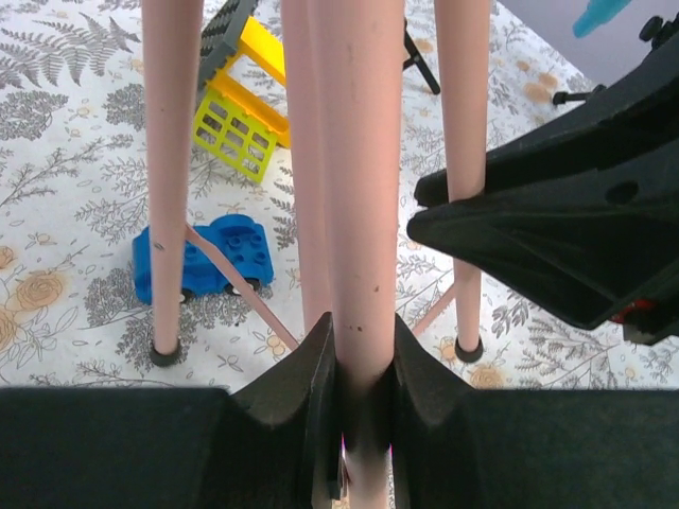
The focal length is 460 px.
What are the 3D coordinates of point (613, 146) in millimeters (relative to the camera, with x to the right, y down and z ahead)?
(91, -36, 144)

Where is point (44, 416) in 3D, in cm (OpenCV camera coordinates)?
(-2.1, 1.2, 3.4)

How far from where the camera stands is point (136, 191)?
1.267 ft

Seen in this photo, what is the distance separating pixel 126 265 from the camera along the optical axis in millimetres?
350

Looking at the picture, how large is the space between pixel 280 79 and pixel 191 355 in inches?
8.87

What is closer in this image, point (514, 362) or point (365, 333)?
point (365, 333)

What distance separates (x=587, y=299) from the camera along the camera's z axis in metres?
0.164

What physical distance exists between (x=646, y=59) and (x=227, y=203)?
0.322 meters

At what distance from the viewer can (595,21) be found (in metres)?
0.492

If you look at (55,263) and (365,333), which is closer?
(365,333)

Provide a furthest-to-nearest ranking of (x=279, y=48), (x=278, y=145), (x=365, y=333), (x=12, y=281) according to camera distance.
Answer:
1. (x=278, y=145)
2. (x=279, y=48)
3. (x=12, y=281)
4. (x=365, y=333)

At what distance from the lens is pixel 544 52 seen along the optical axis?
2.067ft

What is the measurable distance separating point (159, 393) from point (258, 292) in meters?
0.327

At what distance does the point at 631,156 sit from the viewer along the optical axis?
14.4 centimetres

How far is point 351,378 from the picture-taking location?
9.9 cm

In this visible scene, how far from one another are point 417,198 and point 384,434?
107mm

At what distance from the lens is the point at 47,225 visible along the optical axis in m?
0.356
